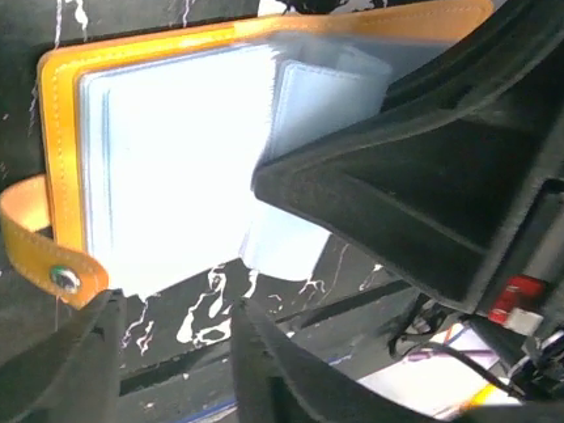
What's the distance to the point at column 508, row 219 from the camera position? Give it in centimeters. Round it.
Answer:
15 cm
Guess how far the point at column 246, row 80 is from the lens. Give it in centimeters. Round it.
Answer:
17 cm
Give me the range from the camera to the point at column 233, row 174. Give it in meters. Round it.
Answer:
0.19 m
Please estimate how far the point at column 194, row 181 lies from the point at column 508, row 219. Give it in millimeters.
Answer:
91 mm
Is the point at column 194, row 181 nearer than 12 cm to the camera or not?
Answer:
no
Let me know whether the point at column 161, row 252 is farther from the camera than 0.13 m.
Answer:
yes
